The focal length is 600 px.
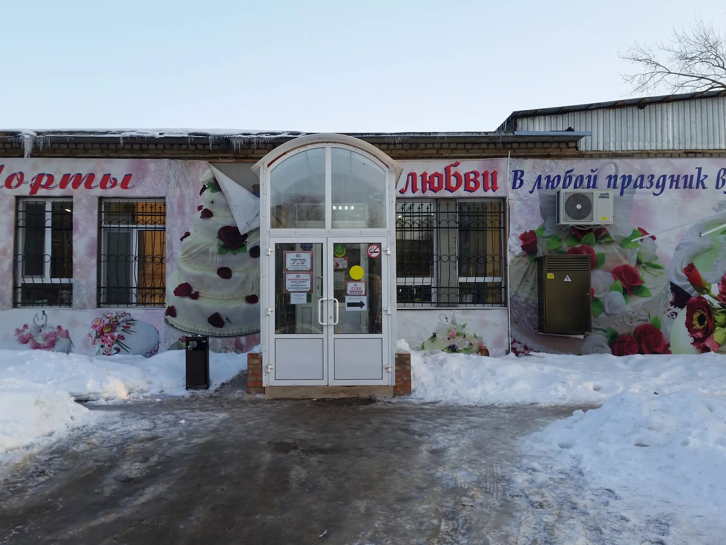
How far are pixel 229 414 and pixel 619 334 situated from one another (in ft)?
23.2

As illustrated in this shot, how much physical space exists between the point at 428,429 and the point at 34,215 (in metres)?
8.54

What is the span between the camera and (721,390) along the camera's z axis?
8.27 metres

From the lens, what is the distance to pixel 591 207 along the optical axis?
34.3 feet

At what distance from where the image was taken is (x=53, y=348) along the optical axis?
413 inches

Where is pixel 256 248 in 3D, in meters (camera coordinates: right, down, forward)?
(-1.92, -0.43, 10.78)

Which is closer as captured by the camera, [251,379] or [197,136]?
[251,379]

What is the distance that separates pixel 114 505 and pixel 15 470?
53.4 inches

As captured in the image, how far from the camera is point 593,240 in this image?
1069 centimetres

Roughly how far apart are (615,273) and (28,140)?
1059cm

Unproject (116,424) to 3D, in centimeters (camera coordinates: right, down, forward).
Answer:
(-271, 166, 655)

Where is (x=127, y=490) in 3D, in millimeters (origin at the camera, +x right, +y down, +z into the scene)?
(-1779, 1644, 4506)

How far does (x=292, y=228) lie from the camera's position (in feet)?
26.8

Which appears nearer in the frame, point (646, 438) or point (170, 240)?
point (646, 438)

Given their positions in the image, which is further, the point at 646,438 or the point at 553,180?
the point at 553,180

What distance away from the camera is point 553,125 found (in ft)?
44.2

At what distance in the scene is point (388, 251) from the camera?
816 centimetres

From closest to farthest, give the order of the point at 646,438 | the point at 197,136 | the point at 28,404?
the point at 646,438 < the point at 28,404 < the point at 197,136

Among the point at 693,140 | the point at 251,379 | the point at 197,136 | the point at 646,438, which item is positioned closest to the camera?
the point at 646,438

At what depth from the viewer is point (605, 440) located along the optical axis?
5432mm

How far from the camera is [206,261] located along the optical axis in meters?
10.8

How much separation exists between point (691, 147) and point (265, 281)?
994 centimetres

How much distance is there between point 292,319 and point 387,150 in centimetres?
418
